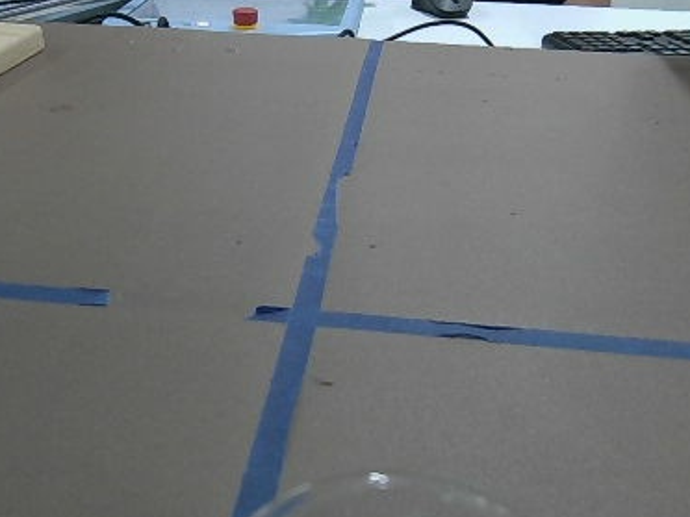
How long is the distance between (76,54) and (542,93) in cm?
31.8

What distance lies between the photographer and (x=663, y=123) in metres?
0.511

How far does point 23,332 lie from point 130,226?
0.084 metres

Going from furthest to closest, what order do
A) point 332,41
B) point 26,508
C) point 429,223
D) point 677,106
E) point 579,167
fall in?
point 332,41
point 677,106
point 579,167
point 429,223
point 26,508

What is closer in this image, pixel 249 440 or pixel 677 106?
pixel 249 440

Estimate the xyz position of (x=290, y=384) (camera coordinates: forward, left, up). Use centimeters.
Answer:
(27.0, 1.7, -4.0)

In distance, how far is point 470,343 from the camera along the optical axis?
295 mm

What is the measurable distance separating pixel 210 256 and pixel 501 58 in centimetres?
35.5

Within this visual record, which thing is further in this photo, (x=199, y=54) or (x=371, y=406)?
(x=199, y=54)

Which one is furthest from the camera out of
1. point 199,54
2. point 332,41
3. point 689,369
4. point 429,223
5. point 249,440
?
point 332,41

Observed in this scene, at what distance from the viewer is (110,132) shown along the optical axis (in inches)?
18.10

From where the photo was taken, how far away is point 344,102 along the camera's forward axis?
52.2 centimetres

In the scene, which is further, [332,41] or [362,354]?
[332,41]

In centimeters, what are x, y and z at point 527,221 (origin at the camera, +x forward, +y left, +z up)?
(38.4, -8.1, 1.7)

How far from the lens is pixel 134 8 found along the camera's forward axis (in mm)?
1051

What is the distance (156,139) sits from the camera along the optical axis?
1.482ft

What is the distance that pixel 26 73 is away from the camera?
0.545 metres

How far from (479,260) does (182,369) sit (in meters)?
0.135

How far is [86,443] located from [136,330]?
0.191 feet

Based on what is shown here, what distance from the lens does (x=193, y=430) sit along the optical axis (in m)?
0.248

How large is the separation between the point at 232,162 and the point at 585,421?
0.233 m

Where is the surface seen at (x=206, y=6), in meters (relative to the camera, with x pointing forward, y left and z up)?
(1.073, 0.175, 0.321)

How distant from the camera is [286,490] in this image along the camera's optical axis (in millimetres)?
229
